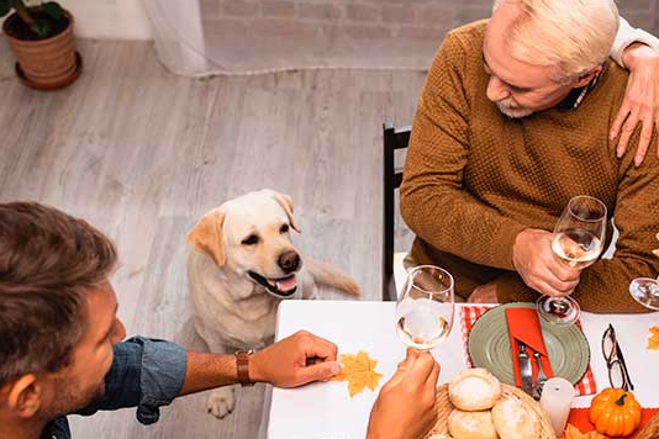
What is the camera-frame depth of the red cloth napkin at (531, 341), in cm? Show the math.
Edges: (523, 306), (534, 388)
Physical size across the line of sight ≈ 17.8 cm
Size in the image = sqrt((534 - 523)^2 + (388 - 306)^2) = 83 px
Focal length ≈ 870 px
Distance = focal length * physical size / size in the image = 870 * 17.8 / 83 = 186.6 cm
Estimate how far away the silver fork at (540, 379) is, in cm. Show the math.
Edges: (536, 352), (538, 400)
Physical size across the line of sight ≈ 9.8 cm
Size in the image = sqrt((538 - 536)^2 + (400 - 352)^2) = 48 px
Distance = focal length * physical size / size in the image = 870 * 9.8 / 48 = 177.6 cm
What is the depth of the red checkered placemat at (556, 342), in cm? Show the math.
Edges: (466, 337), (590, 354)
Physical size across the line of sight ≈ 27.5 cm
Size in the image = sqrt((590 - 466)^2 + (354 - 337)^2) = 125 px
Distance = focal length * physical size / size in the image = 870 * 27.5 / 125 = 191.4 cm
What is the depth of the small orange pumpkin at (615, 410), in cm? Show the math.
Edges: (588, 413), (642, 413)
Physical size across the line of sight ≈ 10.6 cm
Size in the image = 642 - 588 = 54 px
Distance = focal length * physical size / size in the image = 870 * 10.6 / 54 = 170.8 cm
